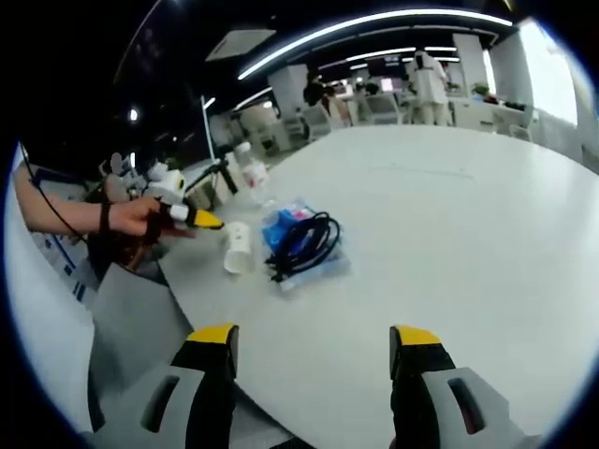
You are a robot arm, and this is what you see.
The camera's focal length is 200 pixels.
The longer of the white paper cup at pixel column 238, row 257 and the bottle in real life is the bottle.
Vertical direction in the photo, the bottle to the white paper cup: down.
